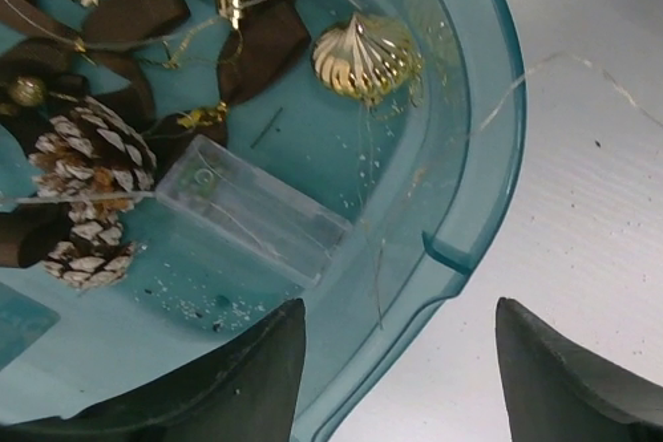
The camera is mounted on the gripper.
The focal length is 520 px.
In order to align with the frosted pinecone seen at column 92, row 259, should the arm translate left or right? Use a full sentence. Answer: To line up with the frosted pinecone seen at column 92, row 259, the gripper must shift left.
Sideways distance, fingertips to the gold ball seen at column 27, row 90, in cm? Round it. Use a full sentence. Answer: Relative to the jaws, the side-to-side position of the gold ball seen at column 27, row 90 is 15cm to the left.
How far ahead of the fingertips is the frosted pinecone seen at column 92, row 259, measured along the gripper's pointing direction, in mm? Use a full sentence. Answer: The axial distance from the jaws to the frosted pinecone seen at column 92, row 259 is 55mm.
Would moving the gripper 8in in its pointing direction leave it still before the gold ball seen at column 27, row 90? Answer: no
